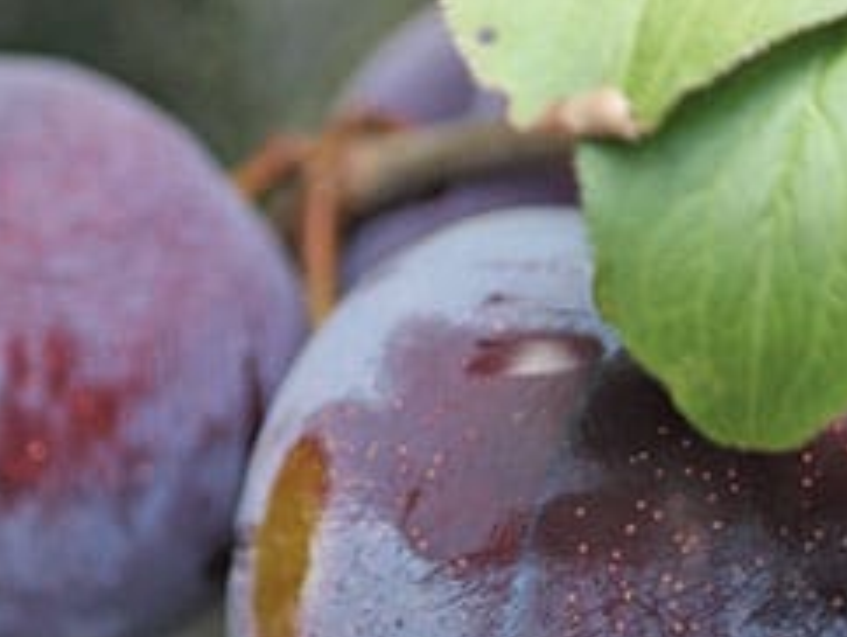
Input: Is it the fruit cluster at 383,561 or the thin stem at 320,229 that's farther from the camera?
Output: The thin stem
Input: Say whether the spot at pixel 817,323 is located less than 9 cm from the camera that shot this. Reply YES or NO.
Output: NO
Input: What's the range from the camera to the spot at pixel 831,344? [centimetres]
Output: 17.8 cm
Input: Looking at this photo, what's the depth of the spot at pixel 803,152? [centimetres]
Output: 18.0 cm
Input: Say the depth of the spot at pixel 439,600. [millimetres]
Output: 208 mm
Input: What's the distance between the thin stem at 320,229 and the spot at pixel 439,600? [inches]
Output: 2.4 in
